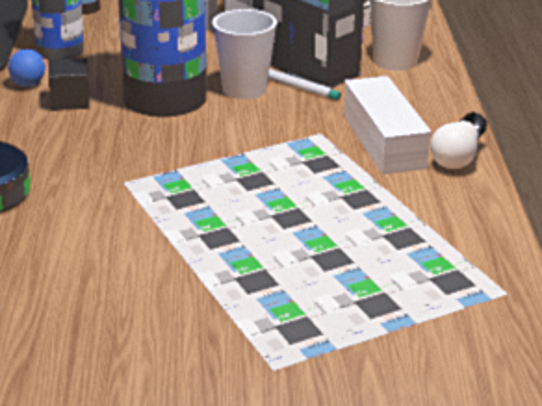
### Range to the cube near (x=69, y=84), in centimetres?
119.8

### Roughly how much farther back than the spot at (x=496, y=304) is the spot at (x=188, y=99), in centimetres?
26.0

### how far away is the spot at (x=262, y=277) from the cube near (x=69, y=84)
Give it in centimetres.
35.5

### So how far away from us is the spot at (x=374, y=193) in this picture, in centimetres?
108.0

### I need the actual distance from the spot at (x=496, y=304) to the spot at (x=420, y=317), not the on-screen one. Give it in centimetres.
6.4

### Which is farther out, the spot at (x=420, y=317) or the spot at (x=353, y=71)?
spot at (x=353, y=71)

